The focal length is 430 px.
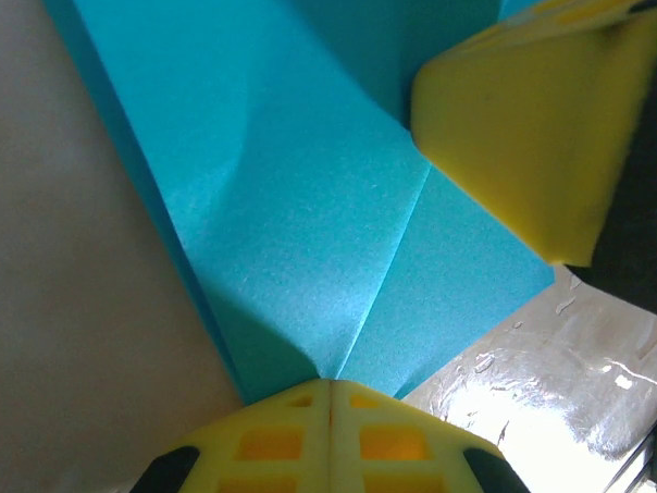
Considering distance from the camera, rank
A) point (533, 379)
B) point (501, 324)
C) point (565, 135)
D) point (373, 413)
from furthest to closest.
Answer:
point (533, 379)
point (501, 324)
point (373, 413)
point (565, 135)

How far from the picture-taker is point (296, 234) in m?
0.08

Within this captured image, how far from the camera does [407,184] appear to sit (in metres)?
0.09

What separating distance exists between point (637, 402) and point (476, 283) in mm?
169

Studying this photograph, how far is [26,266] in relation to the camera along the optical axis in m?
0.06

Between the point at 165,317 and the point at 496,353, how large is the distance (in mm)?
99

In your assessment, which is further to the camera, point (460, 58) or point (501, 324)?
point (501, 324)

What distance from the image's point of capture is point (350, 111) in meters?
0.07

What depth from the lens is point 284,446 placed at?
2.89 inches

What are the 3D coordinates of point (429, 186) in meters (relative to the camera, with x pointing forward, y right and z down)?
(0.090, 0.021, -0.013)

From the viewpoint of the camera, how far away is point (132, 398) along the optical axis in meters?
0.07

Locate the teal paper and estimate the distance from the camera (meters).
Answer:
[301, 221], 0.076 meters

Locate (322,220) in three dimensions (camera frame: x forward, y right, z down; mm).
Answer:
(79, -1, -5)

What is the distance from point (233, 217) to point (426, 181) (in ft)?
0.14

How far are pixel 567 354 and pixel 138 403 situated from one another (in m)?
0.14

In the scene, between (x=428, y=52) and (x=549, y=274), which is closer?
(x=428, y=52)

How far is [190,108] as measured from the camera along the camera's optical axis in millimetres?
60

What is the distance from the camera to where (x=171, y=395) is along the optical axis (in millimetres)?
74
